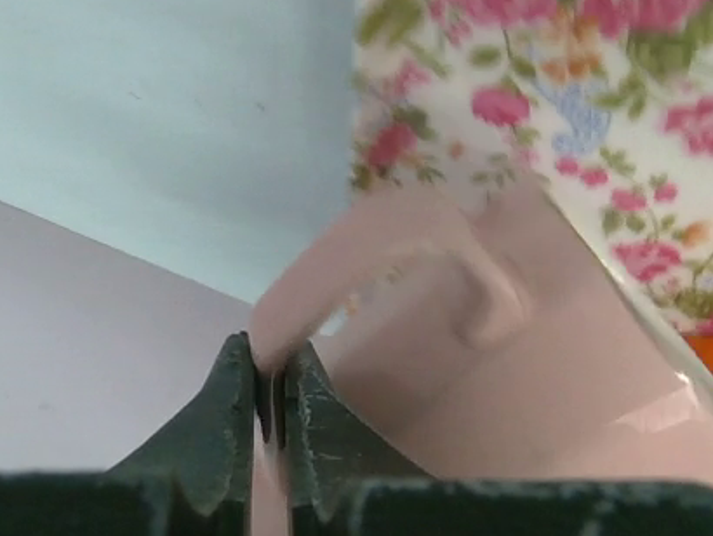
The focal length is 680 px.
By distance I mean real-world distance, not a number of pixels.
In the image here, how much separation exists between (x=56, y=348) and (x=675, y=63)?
0.356 m

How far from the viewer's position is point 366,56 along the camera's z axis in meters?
0.176

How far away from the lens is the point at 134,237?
0.338 metres

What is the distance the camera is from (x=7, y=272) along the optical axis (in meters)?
0.416

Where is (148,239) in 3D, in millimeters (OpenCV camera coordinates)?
(-105, -14, 334)

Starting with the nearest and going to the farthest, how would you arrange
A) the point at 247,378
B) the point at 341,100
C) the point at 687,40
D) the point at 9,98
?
the point at 247,378, the point at 687,40, the point at 341,100, the point at 9,98

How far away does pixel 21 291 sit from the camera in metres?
0.410

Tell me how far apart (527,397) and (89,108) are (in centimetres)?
21.7

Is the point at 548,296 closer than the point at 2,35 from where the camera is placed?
Yes

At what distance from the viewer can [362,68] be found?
17.9 centimetres

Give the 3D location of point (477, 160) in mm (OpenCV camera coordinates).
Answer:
(35, -32, 207)

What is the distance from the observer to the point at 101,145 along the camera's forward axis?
0.927 ft

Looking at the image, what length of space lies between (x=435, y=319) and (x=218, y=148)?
0.494ft

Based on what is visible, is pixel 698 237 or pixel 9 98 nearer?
pixel 698 237

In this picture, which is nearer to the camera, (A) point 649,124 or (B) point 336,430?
(B) point 336,430

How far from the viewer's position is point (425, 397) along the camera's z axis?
0.129 meters

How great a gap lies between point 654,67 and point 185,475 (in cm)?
14.3

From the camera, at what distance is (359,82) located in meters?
0.182

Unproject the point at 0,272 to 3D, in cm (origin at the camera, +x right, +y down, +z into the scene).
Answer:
(-22.9, 0.3, 41.6)

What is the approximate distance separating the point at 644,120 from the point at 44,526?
17.5 centimetres

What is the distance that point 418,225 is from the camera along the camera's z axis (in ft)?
0.351

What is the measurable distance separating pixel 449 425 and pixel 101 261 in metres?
0.345

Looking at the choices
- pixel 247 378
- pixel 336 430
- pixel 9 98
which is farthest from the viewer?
pixel 9 98
